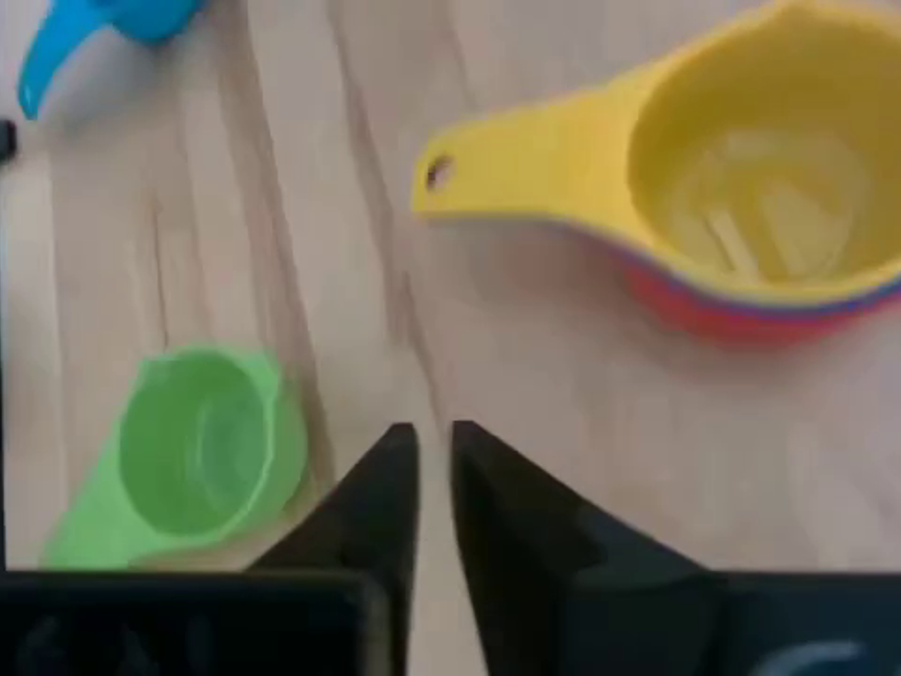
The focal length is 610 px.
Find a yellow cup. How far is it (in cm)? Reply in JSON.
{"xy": [763, 160], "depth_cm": 17.9}
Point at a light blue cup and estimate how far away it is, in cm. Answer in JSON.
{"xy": [61, 34], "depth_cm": 31.4}
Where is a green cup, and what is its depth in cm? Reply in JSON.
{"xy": [194, 479], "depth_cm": 24.8}
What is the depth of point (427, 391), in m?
0.229
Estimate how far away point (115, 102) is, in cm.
33.6
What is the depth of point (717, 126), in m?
0.177
